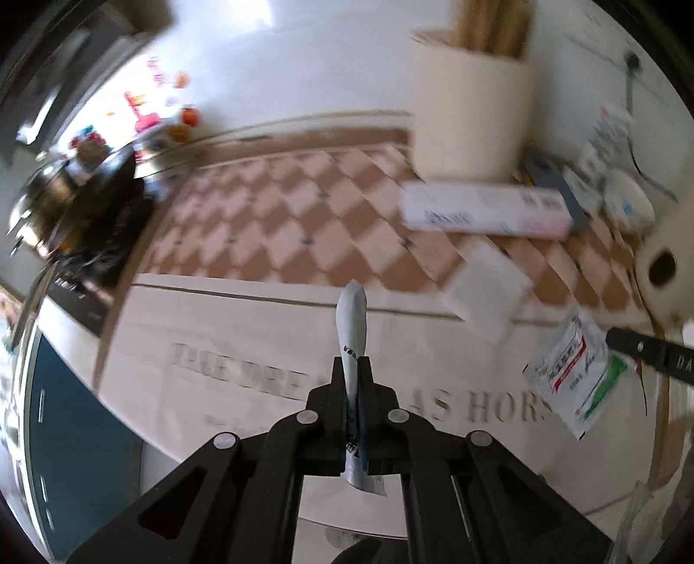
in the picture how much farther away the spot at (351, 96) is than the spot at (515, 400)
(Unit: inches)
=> 5.8 in
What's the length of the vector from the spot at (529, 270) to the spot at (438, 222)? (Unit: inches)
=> 5.0 in
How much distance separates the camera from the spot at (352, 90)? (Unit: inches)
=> 13.1 in
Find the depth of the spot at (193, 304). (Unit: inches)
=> 11.8 in
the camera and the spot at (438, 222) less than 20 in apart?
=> yes
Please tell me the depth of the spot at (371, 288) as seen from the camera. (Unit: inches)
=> 10.7 in
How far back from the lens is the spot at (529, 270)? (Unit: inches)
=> 9.9 in
